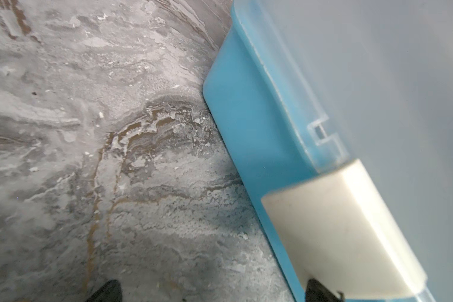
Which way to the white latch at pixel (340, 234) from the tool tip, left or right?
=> right
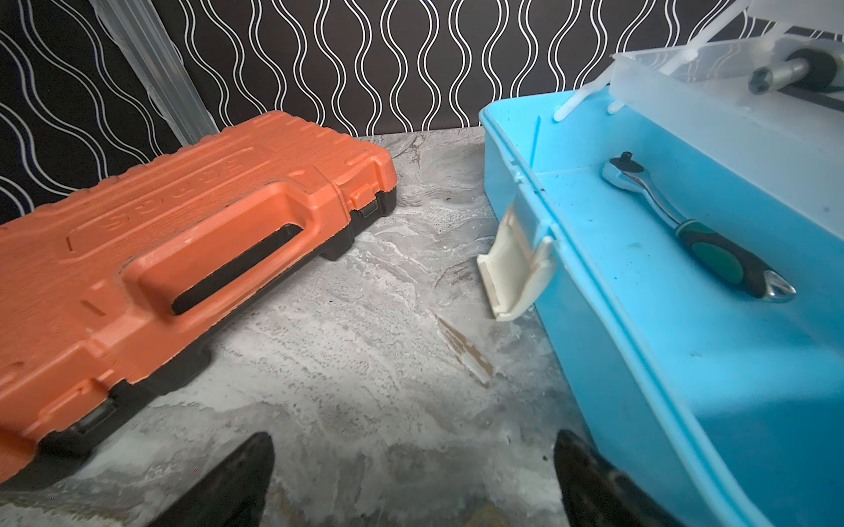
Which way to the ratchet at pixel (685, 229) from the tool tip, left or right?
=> right
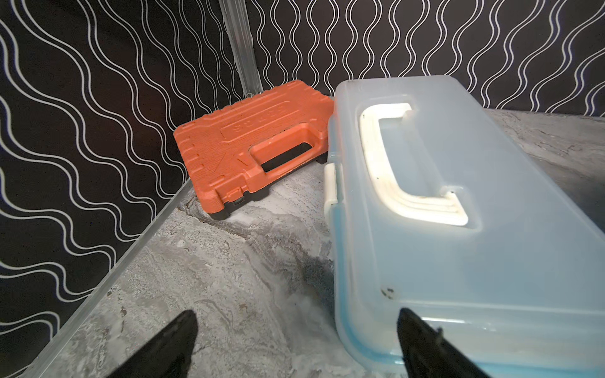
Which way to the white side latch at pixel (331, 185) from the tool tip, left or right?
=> right
